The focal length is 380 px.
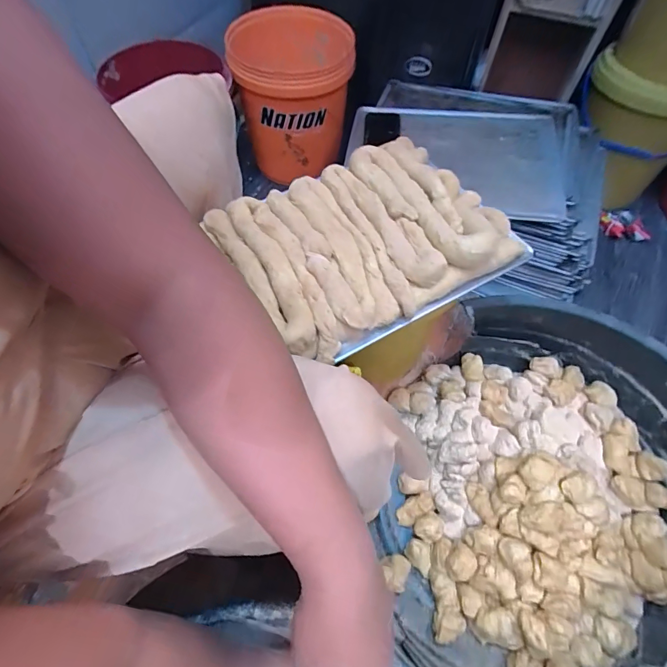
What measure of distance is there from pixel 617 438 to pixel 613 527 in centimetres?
13.6

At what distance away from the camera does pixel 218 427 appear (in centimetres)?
23.4

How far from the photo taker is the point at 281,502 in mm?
237

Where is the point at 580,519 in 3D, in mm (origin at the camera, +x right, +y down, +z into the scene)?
(365, 276, 569)

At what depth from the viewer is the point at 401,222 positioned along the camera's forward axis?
1.843 feet

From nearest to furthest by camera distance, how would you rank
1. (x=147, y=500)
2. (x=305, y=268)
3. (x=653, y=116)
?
(x=147, y=500), (x=305, y=268), (x=653, y=116)

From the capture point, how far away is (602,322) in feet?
2.055

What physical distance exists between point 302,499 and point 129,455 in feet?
0.489

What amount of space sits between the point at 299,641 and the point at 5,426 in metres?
0.230

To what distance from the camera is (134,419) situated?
0.303 metres

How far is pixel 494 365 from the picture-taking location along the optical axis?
0.758 meters

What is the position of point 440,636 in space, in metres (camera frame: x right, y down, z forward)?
(0.154, 0.434, 0.551)

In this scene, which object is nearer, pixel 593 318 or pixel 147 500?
pixel 147 500

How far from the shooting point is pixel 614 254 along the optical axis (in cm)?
91.9

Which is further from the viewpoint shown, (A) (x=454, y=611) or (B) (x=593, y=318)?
(B) (x=593, y=318)

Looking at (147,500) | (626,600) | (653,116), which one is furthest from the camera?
(653,116)

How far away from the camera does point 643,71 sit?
0.801 meters

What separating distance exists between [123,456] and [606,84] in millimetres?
1068

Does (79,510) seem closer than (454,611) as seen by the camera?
Yes

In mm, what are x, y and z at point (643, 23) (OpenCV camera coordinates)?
(571, -570, 707)

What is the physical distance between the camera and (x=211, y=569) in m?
0.637

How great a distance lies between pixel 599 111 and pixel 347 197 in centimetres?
66.1

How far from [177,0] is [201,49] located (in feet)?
0.321
